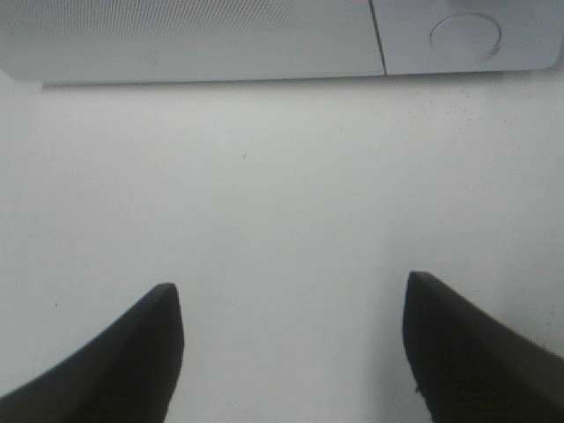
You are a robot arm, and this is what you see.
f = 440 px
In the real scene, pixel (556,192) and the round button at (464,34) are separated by 91 millimetres, point to point.
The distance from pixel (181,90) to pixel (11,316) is 194 millimetres.
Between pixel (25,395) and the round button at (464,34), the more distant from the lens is the round button at (464,34).
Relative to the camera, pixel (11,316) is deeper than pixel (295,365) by 64 millimetres.
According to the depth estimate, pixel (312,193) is 261 millimetres from the camera.
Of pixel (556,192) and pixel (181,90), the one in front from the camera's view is pixel (556,192).
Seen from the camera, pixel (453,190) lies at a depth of 237 millimetres.
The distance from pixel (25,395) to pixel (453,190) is 219 millimetres.
